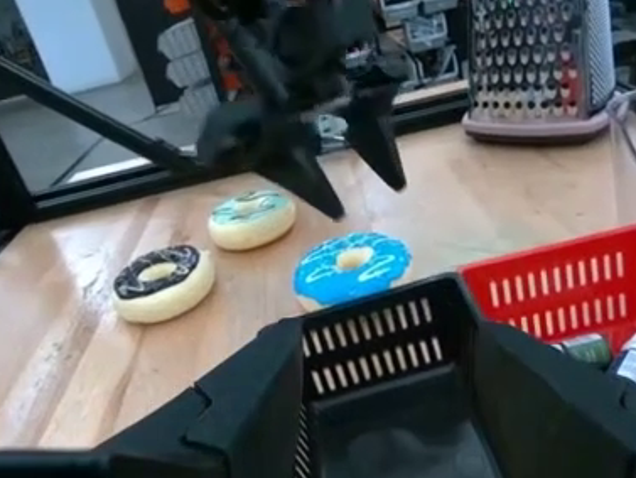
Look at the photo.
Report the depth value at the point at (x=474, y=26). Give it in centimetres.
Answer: Around 54.4 centimetres.
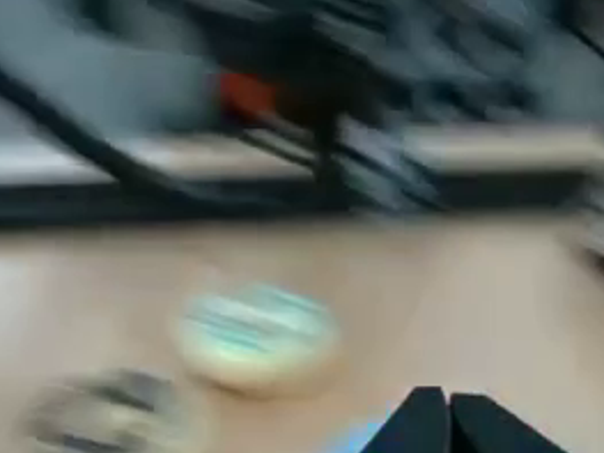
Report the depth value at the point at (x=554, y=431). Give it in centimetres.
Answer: Around 39.5 centimetres.
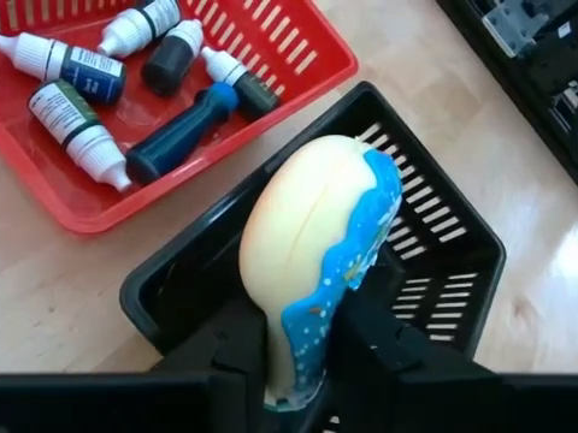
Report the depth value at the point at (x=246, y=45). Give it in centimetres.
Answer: Around 20.6 centimetres.
